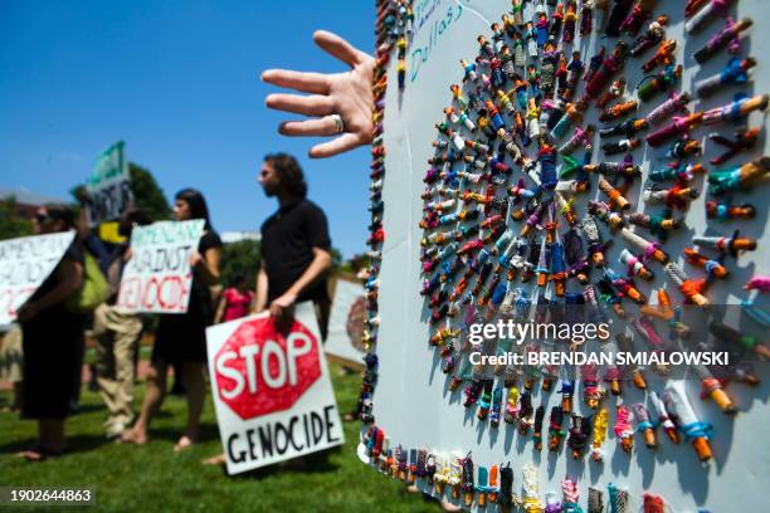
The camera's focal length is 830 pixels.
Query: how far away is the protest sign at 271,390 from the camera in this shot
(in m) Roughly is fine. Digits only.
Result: 4.21
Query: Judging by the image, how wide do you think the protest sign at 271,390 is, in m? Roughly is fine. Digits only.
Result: 0.59
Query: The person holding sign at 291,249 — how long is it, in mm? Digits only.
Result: 1699
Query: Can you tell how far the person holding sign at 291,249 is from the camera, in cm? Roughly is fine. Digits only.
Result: 448
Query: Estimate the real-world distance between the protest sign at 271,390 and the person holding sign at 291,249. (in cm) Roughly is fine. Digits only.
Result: 77
